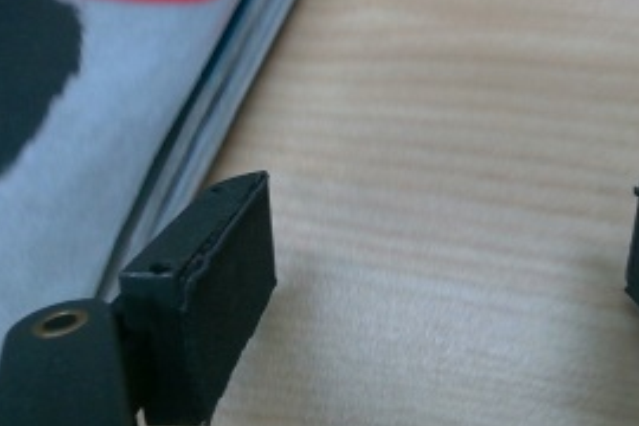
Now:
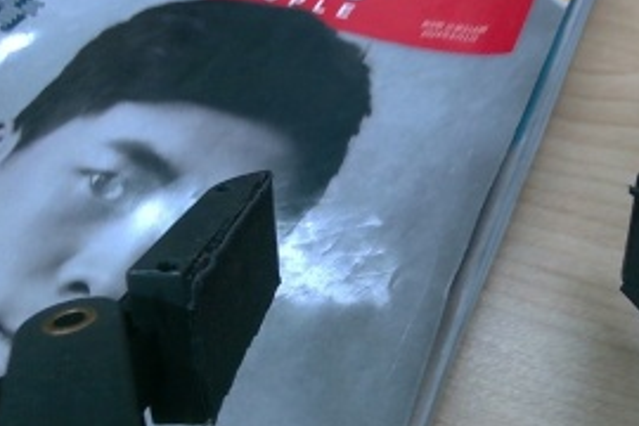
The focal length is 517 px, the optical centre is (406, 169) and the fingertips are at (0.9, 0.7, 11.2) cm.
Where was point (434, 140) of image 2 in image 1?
[138, 92]
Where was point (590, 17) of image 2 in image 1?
out of view
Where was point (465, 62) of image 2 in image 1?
[179, 9]
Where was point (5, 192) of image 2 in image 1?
out of view
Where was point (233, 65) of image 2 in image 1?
out of view
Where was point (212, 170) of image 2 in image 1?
out of view
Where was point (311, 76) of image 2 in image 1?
[15, 41]
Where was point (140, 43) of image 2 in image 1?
out of view
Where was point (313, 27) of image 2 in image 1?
out of view
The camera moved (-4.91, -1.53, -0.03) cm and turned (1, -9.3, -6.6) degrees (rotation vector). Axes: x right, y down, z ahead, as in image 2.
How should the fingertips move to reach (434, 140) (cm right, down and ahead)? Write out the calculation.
Match in image 1: (138, 92)
Lens distortion: small
With the camera's turn undone = (138, 92) rotated by (-1, 9.3, 6.6) degrees = (247, 82)
Shift in x = 247 - 434 = -187 px
Pixels from centre = 247 - 406 = -159 px
Depth = (focal length · move right - pixels from centre · move ahead) / shift = (517 · (-4.91) - (-159) · (-0.03)) / (-187) = (-2538.47 - 4.77) / (-187) = -2543.24 / (-187) = 13.6 cm
Right of the camera = (x - centre x) · depth / focal length = (434 - 406) · 13.6 / 517 = 0.7 cm
Down from the camera = (y - centre y) · depth / focal length = (140 - 169) · 13.6 / 517 = -0.8 cm
From the fingertips = (right, down, depth) - fingertips = (0.7, -0.8, 13.6) - (0.9, 0.7, 11.2) = (-0.2, -1.5, 2.4) cm
Between the fingers? no
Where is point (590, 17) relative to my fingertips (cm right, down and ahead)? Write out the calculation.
Match in image 1: out of view, so can't triangulate
Depth ≈ 16.3 cm
Right of the camera = (x - centre x) · depth / focal length = (590 - 406) · 16.3 / 517 = 5.8 cm
Down from the camera = (y - centre y) · depth / focal length = (17 - 169) · 16.3 / 517 = -4.8 cm
From the fingertips = (right, down, depth) - fingertips = (5.8, -4.8, 16.3) - (0.9, 0.7, 11.2) = (4.9, -5.5, 5.1) cm
Between the fingers? no
